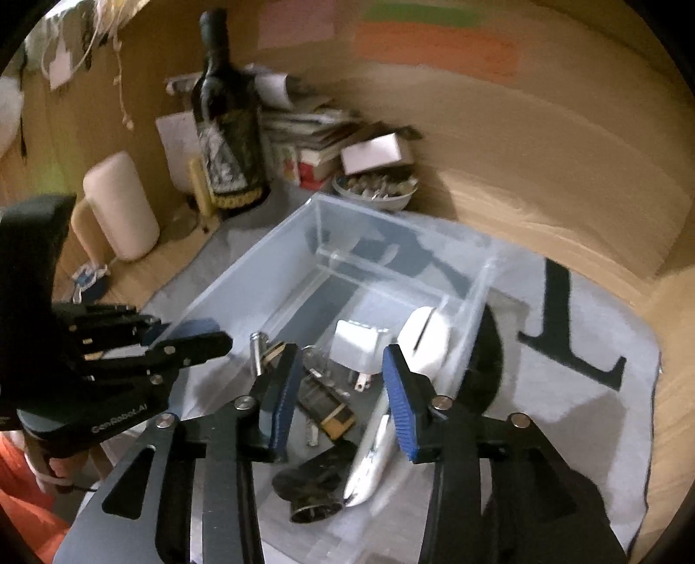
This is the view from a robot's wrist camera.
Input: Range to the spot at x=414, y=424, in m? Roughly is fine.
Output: About 0.07 m
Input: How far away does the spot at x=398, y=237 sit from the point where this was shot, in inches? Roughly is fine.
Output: About 8 in
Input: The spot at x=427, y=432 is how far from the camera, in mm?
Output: About 68 mm
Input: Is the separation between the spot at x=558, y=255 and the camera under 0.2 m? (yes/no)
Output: No
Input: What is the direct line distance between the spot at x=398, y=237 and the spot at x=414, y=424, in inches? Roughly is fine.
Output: About 6 in
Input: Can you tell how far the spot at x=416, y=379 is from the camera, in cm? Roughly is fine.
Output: About 9 cm
